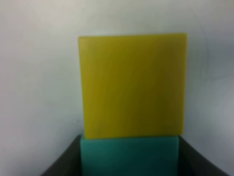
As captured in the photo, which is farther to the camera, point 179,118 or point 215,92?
point 215,92

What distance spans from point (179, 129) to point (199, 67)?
4.1cm

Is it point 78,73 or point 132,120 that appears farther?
point 78,73

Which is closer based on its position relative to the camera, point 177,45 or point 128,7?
point 177,45

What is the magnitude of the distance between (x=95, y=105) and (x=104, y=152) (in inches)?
0.89

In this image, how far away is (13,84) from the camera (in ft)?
0.386

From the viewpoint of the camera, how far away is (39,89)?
0.120 m

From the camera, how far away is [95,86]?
0.314 feet

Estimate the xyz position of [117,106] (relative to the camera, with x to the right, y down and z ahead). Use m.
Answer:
(0.000, 0.008, 0.098)

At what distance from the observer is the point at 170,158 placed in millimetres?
103

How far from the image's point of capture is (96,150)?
10.1 centimetres

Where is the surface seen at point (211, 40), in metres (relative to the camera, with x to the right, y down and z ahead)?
(0.050, -0.026, 0.120)

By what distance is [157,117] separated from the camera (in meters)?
0.099

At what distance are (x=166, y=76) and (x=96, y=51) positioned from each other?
32 millimetres

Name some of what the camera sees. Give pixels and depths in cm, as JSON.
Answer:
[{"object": "teal block", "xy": [128, 151], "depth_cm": 10.1}]

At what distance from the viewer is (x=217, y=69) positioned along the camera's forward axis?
0.408 feet

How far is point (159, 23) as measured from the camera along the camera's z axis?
116 millimetres

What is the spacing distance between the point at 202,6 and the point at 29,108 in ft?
0.345
